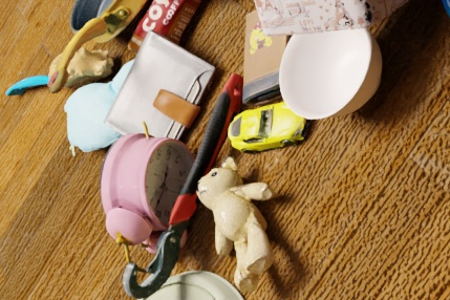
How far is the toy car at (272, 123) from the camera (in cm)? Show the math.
Edges: (227, 138), (306, 119)
Physical size ≈ 8.8 cm
Size in pixels = √((306 − 227)² + (138 − 119)²) = 81 px
Focal length ≈ 960 px
Distance = focal length × physical size ÷ size in pixels = 960 × 8.8 ÷ 81 = 104.3 cm
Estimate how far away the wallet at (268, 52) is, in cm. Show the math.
Edges: (255, 11), (251, 105)
Physical size ≈ 10.6 cm
Size in pixels = √((255 − 251)² + (105 − 11)²) = 94 px
Distance = focal length × physical size ÷ size in pixels = 960 × 10.6 ÷ 94 = 108.3 cm
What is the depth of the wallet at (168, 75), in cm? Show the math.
Edges: (175, 43), (125, 135)
Physical size ≈ 12.5 cm
Size in pixels = √((175 − 125)² + (135 − 43)²) = 105 px
Distance = focal length × physical size ÷ size in pixels = 960 × 12.5 ÷ 105 = 114.3 cm
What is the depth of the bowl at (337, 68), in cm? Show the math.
Edges: (278, 72), (381, 72)
Physical size ≈ 10.4 cm
Size in pixels = 381 − 278 = 103 px
Distance = focal length × physical size ÷ size in pixels = 960 × 10.4 ÷ 103 = 96.9 cm
